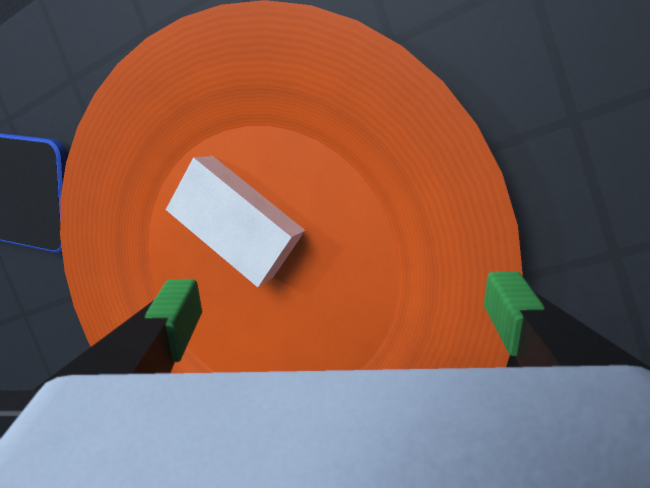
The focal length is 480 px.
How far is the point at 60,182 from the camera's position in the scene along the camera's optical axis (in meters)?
0.286

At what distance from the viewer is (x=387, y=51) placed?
0.199 metres

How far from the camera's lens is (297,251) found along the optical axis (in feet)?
0.806

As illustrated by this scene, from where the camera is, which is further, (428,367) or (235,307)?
(235,307)

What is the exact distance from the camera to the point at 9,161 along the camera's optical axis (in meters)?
0.295

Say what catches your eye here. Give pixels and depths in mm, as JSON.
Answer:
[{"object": "plate", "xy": [322, 163], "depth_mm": 231}, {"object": "block", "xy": [234, 220], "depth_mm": 234}]

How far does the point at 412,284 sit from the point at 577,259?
71 millimetres

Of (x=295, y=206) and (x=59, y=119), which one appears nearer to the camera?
(x=295, y=206)

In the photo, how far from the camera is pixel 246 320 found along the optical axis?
0.870 feet

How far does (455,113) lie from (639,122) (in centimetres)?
7.1

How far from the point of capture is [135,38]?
0.840ft

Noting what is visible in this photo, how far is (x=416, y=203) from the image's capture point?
21.4cm

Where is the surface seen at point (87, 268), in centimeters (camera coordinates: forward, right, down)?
(28.5, -14.2, 1.5)

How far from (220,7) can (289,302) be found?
0.482 feet

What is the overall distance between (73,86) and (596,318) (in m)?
0.300

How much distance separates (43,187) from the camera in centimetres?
29.0

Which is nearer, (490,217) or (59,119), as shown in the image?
(490,217)

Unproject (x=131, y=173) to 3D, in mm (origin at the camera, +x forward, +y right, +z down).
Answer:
(264, -107, -39)
